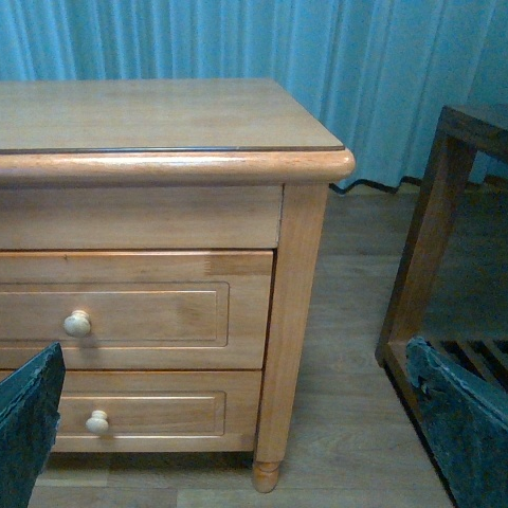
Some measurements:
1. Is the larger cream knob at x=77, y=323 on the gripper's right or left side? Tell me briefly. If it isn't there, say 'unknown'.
The answer is left.
